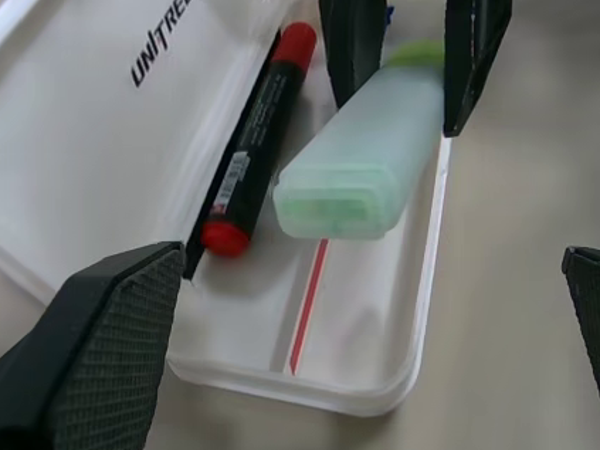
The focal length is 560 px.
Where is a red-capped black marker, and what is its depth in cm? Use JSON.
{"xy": [233, 215], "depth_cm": 19.7}
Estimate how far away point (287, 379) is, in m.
0.163
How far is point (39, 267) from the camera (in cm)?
14.0
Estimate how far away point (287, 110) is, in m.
0.230
